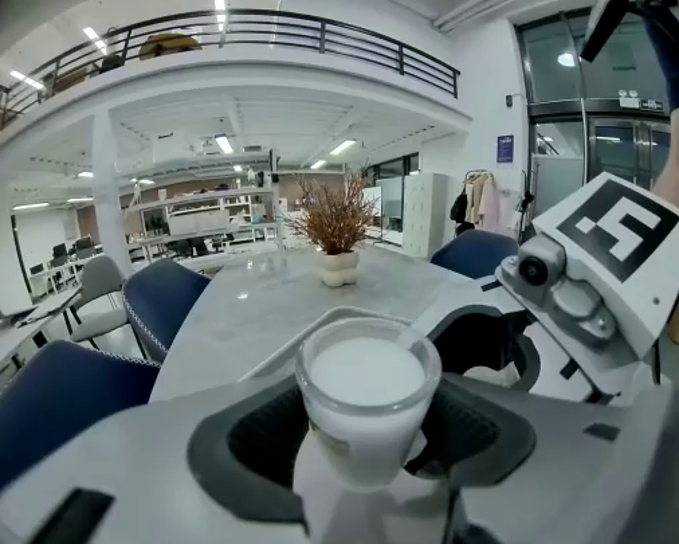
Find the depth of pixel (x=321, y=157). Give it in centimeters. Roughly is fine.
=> 513 cm
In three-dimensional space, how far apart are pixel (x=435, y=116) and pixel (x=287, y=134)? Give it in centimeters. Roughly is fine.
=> 300 cm
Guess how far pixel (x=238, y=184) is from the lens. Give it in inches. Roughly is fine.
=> 95 in
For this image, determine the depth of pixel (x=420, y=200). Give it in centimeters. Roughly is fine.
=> 385 cm
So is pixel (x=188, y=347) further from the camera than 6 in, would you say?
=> yes
